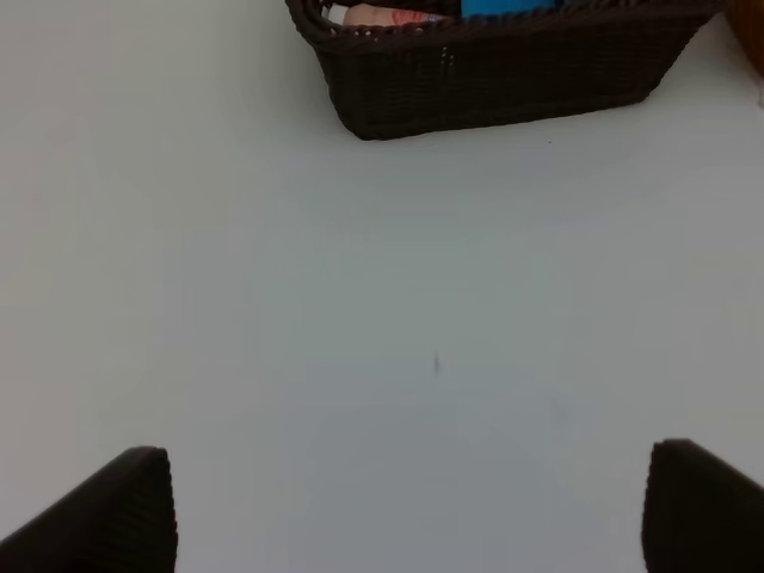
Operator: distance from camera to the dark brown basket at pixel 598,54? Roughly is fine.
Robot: Approx. 14 inches.
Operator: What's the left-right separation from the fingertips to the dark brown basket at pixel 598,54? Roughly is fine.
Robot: 4 inches to the right.
